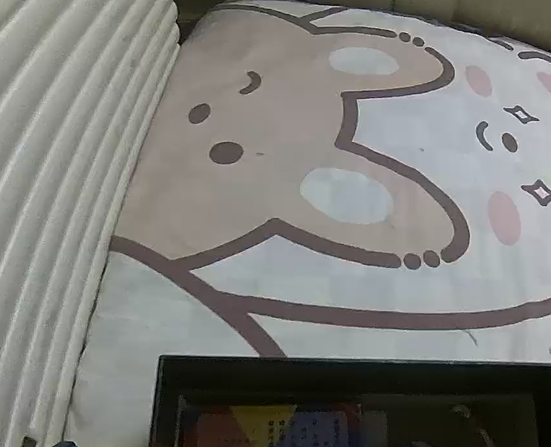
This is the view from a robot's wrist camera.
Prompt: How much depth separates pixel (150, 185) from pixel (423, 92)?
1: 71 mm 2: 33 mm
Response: 1: 71 mm

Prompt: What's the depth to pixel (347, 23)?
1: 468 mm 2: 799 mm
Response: 1: 468 mm

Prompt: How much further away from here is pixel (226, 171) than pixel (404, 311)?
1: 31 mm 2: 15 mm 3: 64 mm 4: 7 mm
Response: 3: 64 mm

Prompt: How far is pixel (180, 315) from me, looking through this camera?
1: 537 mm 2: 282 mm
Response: 2: 282 mm

